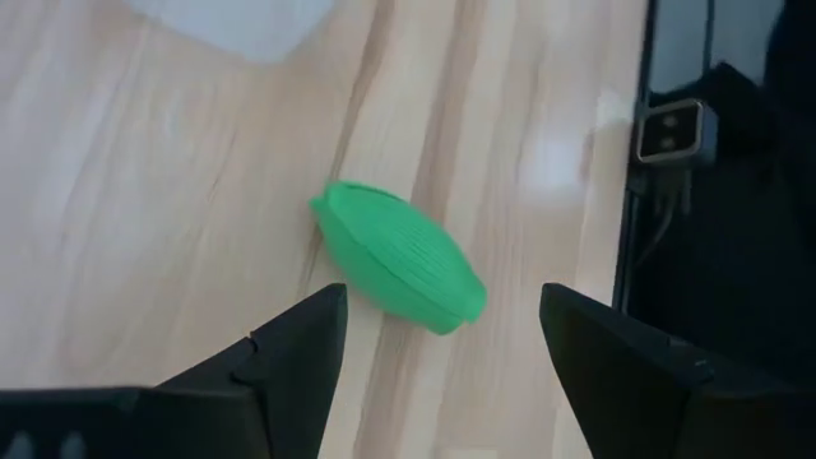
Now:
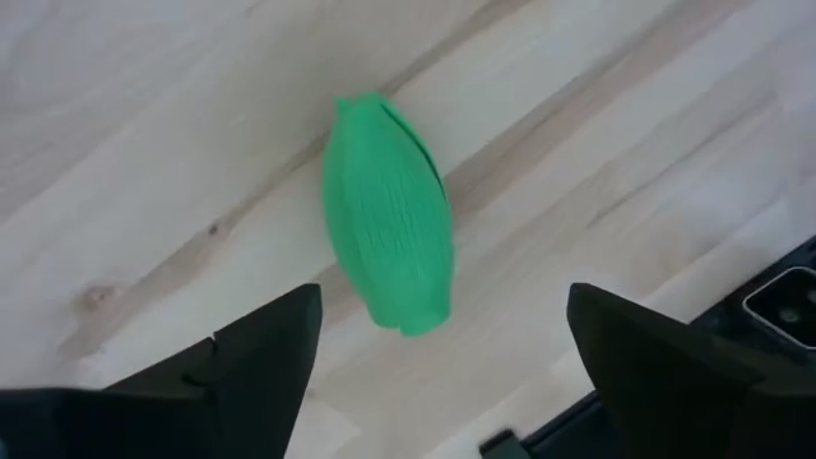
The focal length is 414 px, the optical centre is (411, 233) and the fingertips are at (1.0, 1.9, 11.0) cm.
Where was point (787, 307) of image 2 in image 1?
[662, 139]
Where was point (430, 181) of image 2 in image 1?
[409, 209]
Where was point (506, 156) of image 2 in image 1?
[434, 167]
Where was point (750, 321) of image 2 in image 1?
[653, 165]
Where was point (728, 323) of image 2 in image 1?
[645, 177]
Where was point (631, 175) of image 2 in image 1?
[512, 134]
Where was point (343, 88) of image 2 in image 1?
[306, 193]
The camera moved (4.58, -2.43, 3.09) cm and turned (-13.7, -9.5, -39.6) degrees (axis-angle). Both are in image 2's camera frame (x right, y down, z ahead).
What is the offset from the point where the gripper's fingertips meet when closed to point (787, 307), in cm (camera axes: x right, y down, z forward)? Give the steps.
In image 1: (662, 139)
Lens distortion: small
Corrected for the turn = (662, 139) rotated by (13.7, 9.5, 39.6) degrees = (812, 262)
Parallax in y = 262 - 307 = -45 px
Pixels from centre = 262 - 233 = 29 px
Depth = (focal length * move down - pixels from centre * move ahead) / parallax = (414 * (-2.43) - 29 * 3.09) / (-45) = (-1006.02 - 89.61) / (-45) = -1095.63 / (-45) = 24.3 cm
Right of the camera ~ 22.4 cm
Down from the camera ~ 4.4 cm
Offset = (right, down, depth) - fingertips = (22.4, 4.4, 24.3) - (1.0, 1.9, 11.0) = (21.4, 2.5, 13.3) cm
Would the fingertips close on that exact spot? no
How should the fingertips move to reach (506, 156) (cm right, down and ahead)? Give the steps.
In image 1: (434, 167)
Lens distortion: small
Corrected for the turn = (434, 167) rotated by (13.7, 9.5, 39.6) degrees = (578, 122)
Parallax in x = 578 - 506 = 72 px
Pixels from centre = 578 - 411 = 167 px
Depth = (focal length * move right - pixels from centre * move ahead) / parallax = (414 * 4.58 - 167 * 3.09) / 72 = (1896.12 - 516.03) / 72 = 1380.09 / 72 = 19.2 cm
Right of the camera = (x - centre x) * depth / focal length = (506 - 411) * 19.2 / 414 = 4.4 cm
Down from the camera = (y - centre y) * depth / focal length = (156 - 233) * 19.2 / 414 = -3.6 cm
Offset = (right, down, depth) - fingertips = (4.4, -3.6, 19.2) - (1.0, 1.9, 11.0) = (3.4, -5.5, 8.2) cm
Would the fingertips close on that exact spot? no
